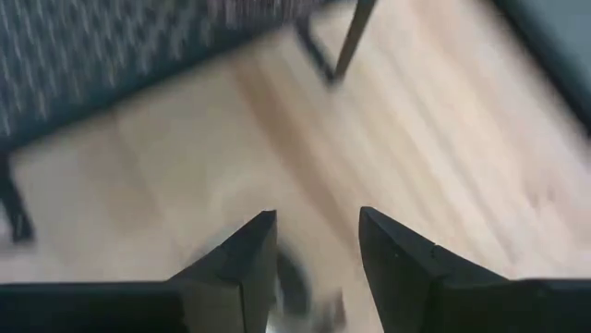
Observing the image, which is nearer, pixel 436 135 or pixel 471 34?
pixel 436 135

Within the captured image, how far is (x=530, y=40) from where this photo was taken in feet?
0.99

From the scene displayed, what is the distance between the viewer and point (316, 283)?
0.26 m

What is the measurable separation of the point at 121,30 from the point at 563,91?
38.5cm

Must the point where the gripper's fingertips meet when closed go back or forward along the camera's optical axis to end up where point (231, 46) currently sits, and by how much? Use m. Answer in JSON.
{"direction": "forward", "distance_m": 0.036}

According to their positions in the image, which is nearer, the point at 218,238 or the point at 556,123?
the point at 218,238

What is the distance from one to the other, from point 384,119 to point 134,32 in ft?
0.72

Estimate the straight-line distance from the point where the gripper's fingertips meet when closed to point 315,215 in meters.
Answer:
0.16

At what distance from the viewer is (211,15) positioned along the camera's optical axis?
0.481 ft

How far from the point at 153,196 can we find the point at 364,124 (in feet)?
0.67

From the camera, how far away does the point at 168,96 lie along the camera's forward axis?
27.9cm

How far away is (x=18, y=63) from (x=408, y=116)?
0.933 ft

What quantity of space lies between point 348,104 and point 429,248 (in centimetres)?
23.2

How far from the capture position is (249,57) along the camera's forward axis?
291mm

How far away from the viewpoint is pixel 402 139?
286mm

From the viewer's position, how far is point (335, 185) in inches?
10.76

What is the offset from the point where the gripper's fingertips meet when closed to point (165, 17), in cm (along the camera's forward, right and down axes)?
(3.6, -7.3, -9.2)

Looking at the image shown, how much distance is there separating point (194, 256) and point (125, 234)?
6.2 centimetres

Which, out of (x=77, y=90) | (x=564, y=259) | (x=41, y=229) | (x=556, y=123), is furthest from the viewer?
(x=556, y=123)

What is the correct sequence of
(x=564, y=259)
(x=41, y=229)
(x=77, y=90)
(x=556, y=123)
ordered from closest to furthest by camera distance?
(x=77, y=90)
(x=41, y=229)
(x=564, y=259)
(x=556, y=123)

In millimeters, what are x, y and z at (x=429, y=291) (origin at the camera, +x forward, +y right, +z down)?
(61, 28, 25)

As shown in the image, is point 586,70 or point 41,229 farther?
point 586,70

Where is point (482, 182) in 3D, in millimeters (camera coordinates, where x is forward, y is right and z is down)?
(283, 181, 14)

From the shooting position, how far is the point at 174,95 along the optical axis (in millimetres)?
279

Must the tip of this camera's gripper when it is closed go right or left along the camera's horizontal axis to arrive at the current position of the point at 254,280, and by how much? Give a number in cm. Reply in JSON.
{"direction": "left", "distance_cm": 1.9}

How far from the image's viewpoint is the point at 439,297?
5.8 centimetres

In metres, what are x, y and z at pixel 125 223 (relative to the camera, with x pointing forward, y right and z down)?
(0.256, -0.145, 0.047)
